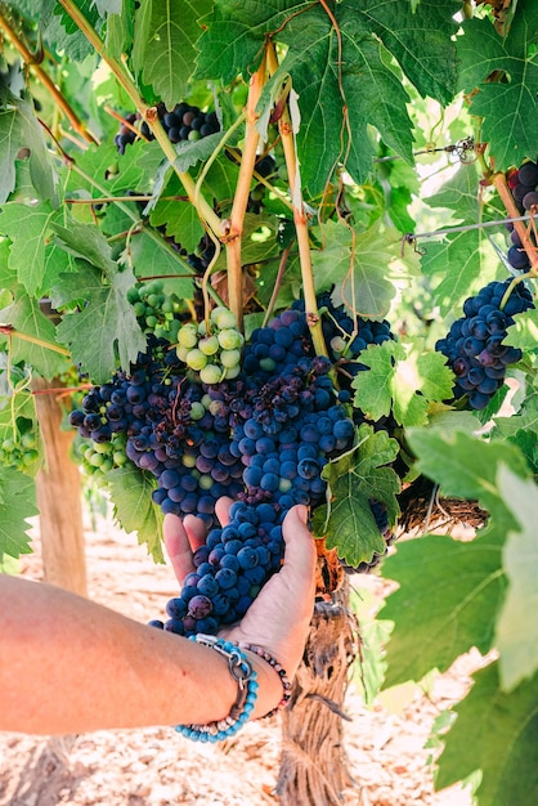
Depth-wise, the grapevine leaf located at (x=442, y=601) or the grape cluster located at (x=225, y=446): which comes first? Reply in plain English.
The grapevine leaf is nearer the lens.

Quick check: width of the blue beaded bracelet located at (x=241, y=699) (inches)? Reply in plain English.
Something like 2.4in.

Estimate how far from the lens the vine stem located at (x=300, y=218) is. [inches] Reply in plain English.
Around 36.6in.

